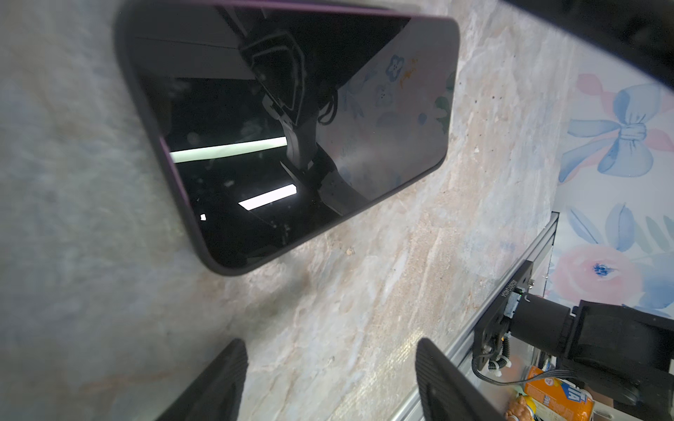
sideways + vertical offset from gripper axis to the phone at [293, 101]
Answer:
left 1 cm / up 8 cm
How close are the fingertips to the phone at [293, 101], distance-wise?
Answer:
9 cm
